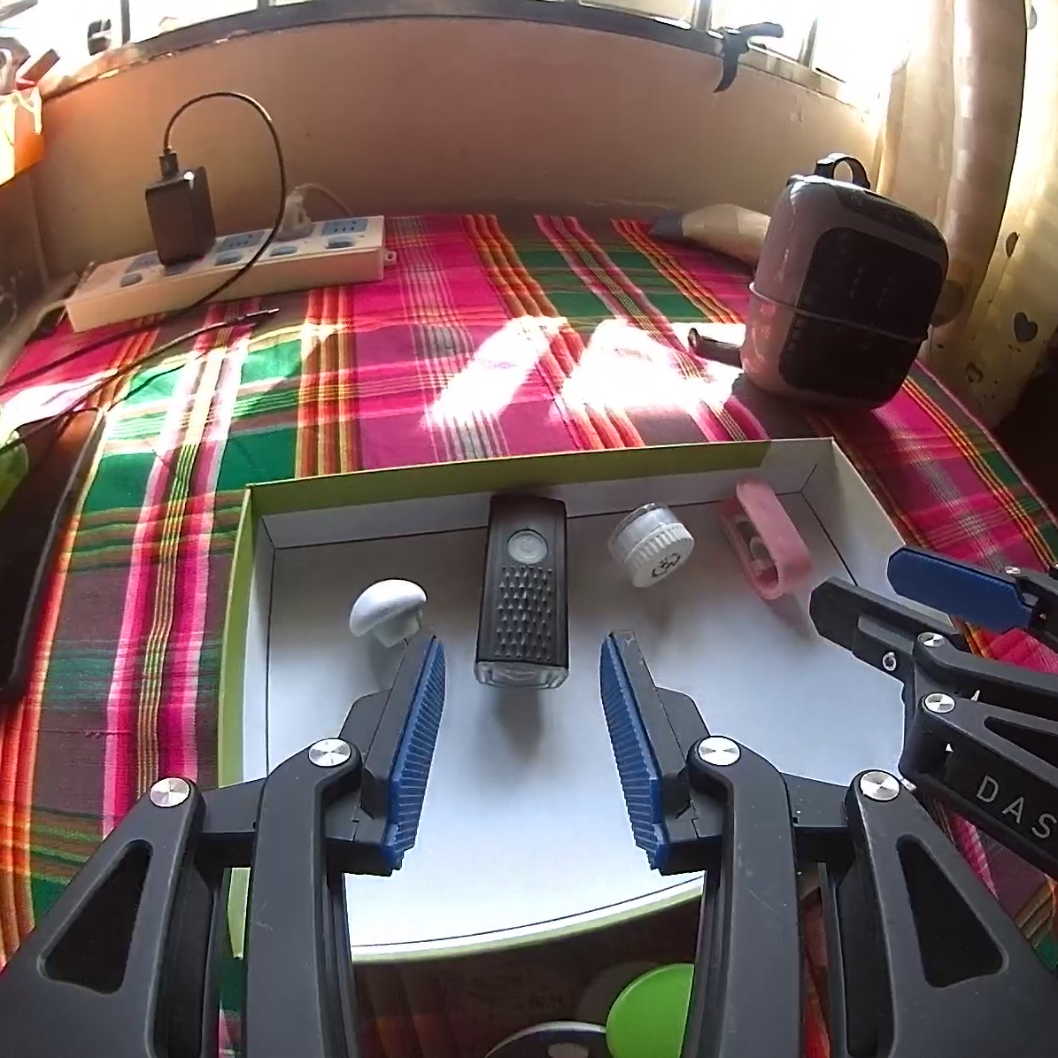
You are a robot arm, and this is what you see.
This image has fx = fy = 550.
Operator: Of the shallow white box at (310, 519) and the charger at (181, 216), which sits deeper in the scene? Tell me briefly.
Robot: Probably the charger.
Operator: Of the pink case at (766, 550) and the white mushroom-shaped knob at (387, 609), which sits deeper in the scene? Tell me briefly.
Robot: Probably the pink case.
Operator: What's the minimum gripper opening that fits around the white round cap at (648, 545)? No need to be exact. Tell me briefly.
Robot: I'd say 26 mm.
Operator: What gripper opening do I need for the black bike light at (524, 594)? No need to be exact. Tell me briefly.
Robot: About 27 mm.
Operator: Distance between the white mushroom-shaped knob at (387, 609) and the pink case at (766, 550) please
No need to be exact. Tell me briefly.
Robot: Best guess: 143 mm.
